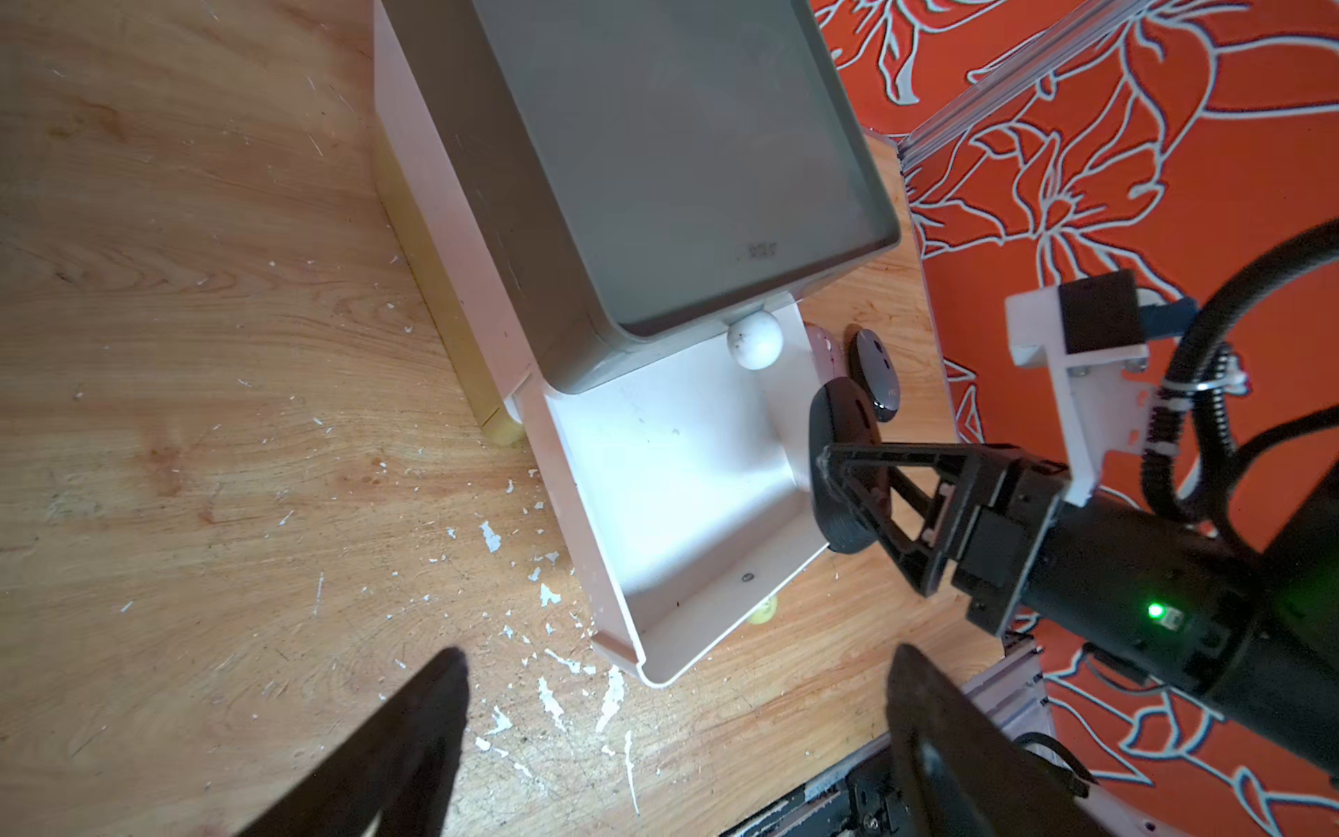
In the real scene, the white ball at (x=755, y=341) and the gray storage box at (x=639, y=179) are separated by 9 cm, point to point.
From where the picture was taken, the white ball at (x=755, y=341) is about 23 cm away.
